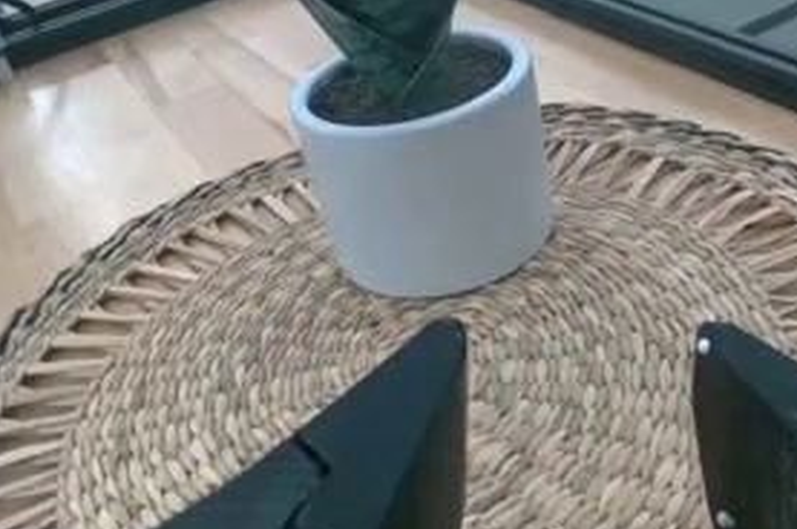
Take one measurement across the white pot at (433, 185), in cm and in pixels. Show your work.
Real size ≈ 9.1 cm
Edges: (316, 194), (543, 141)
Apparent size = √((543 − 316)² + (194 − 141)²) = 233 px
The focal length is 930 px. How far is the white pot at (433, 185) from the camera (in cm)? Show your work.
Depth = focal length × real size / apparent size = 930 × 9.1 / 233 = 36.3 cm
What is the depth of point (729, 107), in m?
0.464
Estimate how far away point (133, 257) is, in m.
0.429
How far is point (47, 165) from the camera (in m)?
0.537
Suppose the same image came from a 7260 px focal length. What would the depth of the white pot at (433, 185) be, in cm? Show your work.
Depth = focal length × real size / apparent size = 7260 × 9.1 / 233 = 283.5 cm
